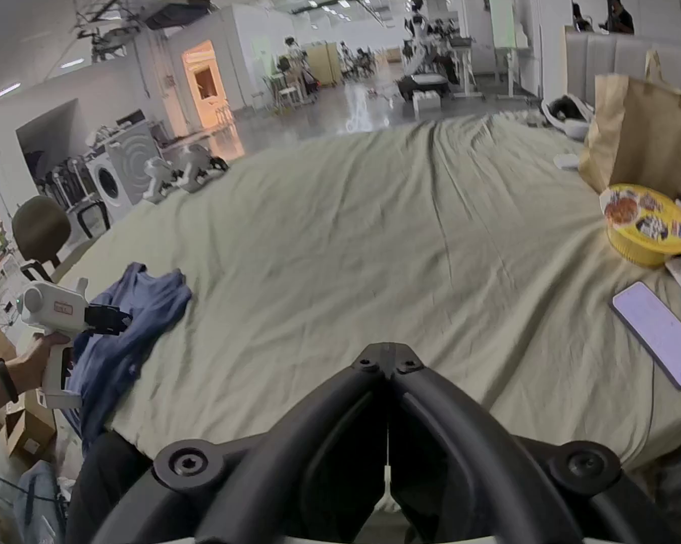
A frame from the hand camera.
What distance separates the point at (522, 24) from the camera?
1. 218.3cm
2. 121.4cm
1.
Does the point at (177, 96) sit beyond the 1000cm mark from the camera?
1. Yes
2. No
2.
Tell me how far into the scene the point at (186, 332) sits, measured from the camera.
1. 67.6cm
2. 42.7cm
2.
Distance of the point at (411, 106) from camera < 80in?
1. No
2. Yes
1.
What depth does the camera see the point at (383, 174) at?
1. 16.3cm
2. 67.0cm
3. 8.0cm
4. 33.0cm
2.
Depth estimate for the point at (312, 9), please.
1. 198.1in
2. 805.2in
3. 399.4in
1.
